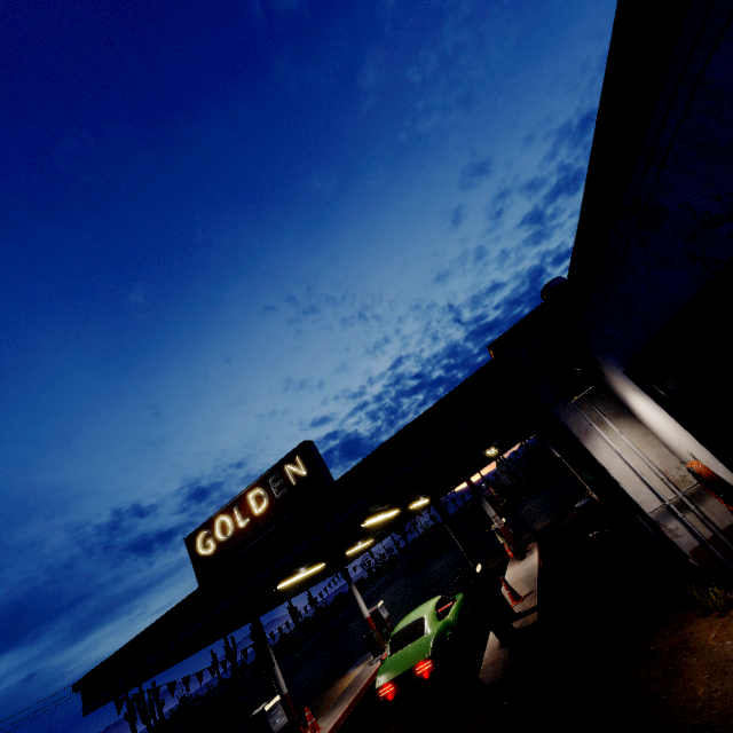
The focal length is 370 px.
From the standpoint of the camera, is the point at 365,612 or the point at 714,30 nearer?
the point at 714,30

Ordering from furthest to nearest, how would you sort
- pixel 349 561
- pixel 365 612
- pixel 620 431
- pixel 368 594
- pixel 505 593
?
pixel 368 594
pixel 349 561
pixel 365 612
pixel 505 593
pixel 620 431

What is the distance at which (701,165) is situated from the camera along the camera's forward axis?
77.5 inches

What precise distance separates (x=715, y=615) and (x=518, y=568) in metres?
9.80

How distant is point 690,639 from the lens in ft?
16.5

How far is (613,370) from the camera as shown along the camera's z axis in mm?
5316

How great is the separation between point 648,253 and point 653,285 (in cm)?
38

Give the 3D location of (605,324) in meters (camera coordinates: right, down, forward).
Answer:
(2.89, -0.51, 4.43)

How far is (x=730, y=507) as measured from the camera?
4844 mm

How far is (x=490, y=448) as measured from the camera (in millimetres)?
14523

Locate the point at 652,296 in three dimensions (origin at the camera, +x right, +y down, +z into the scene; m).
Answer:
(2.49, -0.61, 3.20)

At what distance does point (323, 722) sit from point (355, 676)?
338cm

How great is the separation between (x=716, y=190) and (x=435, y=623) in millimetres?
10631

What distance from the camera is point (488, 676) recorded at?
24.0 ft

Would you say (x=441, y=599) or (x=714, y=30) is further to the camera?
(x=441, y=599)

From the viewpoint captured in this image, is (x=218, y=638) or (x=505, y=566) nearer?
(x=218, y=638)

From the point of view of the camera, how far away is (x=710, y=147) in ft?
6.09

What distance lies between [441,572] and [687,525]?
1024 inches

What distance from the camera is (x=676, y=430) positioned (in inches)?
193

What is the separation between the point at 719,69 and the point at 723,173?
0.53 metres

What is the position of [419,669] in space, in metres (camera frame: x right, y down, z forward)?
(1.21, 6.86, 8.30)

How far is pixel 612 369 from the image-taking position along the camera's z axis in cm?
532

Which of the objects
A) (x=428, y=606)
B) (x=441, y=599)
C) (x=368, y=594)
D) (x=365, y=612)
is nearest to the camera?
(x=428, y=606)
